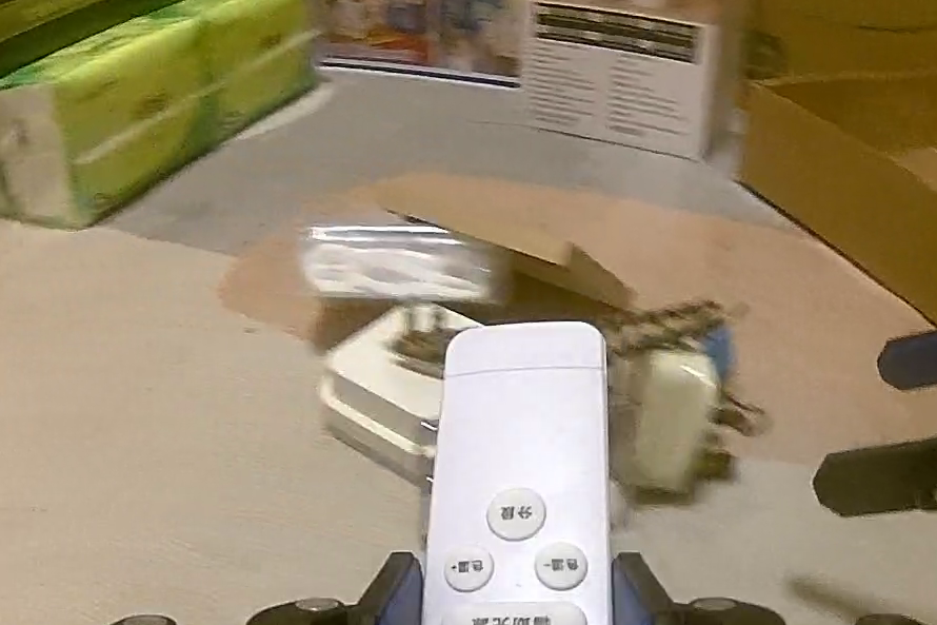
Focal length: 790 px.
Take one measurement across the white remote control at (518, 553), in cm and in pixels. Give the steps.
Actual size ≈ 3.5 cm
Edges: (425, 553), (607, 553)
Size in the image = 607 − 425 = 182 px
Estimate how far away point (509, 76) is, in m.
0.59
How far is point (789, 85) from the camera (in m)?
0.43
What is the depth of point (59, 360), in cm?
31.4
